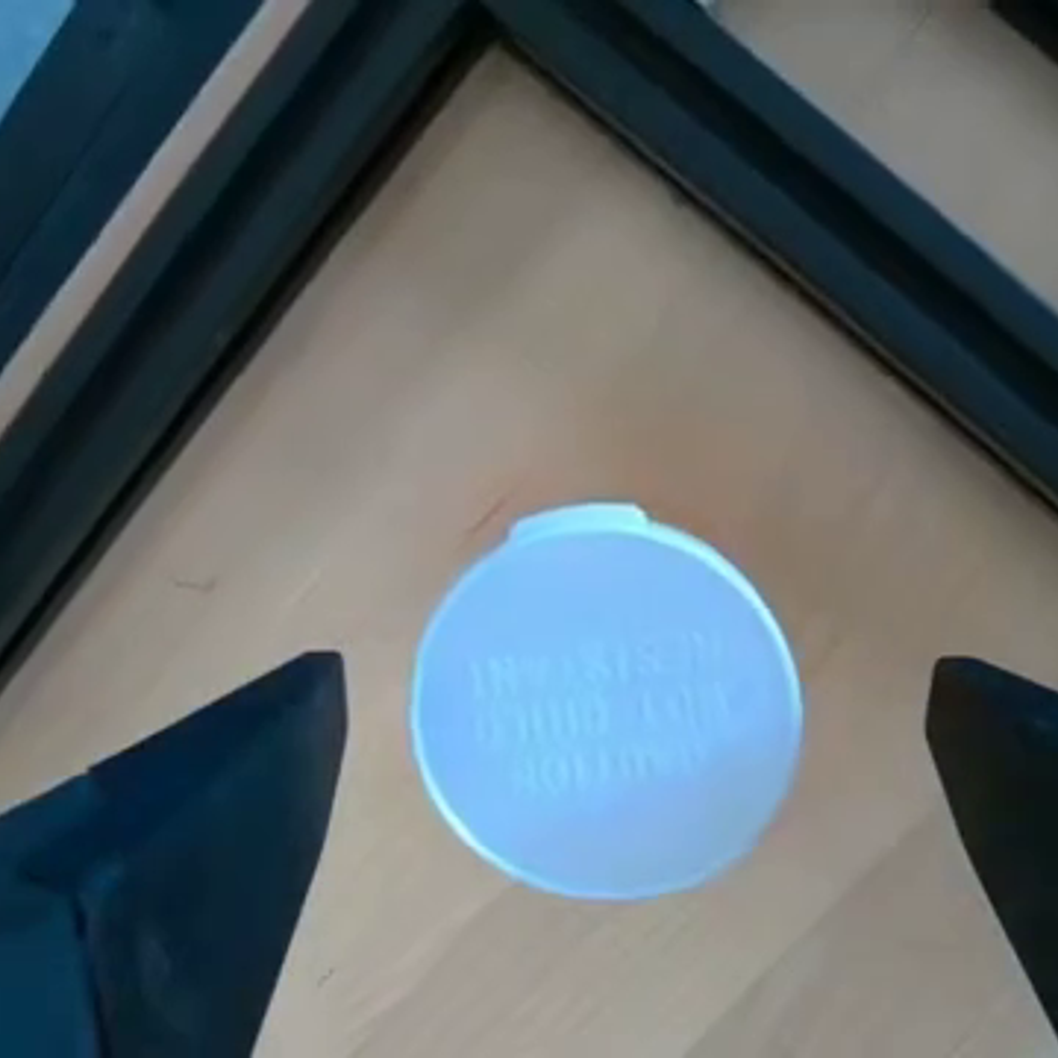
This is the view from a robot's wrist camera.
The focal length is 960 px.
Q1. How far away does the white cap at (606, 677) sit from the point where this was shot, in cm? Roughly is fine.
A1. approximately 11 cm

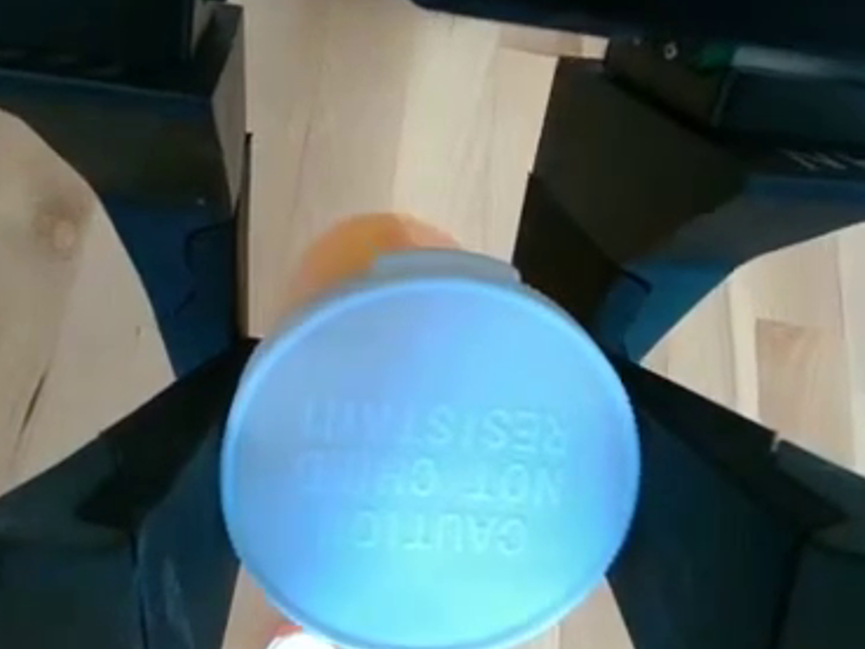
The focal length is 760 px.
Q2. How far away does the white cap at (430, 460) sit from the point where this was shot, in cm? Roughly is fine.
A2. approximately 9 cm

